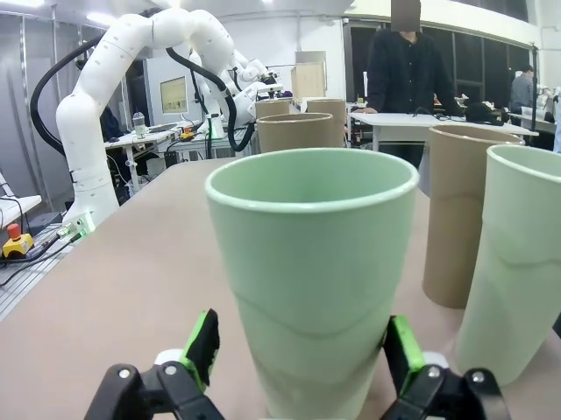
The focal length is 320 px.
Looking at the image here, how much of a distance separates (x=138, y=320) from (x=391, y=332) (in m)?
0.25

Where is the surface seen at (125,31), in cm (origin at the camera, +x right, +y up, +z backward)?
(-38.2, 47.0, -60.2)

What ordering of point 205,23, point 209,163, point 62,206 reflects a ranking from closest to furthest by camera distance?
point 205,23
point 209,163
point 62,206

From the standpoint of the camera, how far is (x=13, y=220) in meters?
0.77

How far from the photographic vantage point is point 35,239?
31.64 inches

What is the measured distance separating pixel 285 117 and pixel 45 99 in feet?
13.25

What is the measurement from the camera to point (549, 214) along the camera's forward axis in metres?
0.11

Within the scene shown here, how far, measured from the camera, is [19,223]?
79.0 cm

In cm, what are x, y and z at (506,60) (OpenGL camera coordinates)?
(425.4, 305.4, -427.0)

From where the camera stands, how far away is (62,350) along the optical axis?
23.5 cm

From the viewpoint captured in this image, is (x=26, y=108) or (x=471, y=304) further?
(x=26, y=108)

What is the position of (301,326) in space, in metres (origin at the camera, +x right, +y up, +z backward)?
(0.007, -0.035, -0.100)

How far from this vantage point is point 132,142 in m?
2.20

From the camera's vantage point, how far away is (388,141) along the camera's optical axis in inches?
65.17

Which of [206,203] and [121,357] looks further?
[206,203]

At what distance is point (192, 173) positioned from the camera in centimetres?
78.1

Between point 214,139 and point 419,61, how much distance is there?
1.56 meters

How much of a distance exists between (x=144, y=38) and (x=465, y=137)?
0.78 metres

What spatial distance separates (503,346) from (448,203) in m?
0.12

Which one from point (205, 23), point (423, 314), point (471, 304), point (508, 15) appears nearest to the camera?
point (471, 304)

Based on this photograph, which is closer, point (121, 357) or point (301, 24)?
point (121, 357)

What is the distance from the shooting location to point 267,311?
102mm

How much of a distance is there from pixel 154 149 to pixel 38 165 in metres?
1.78
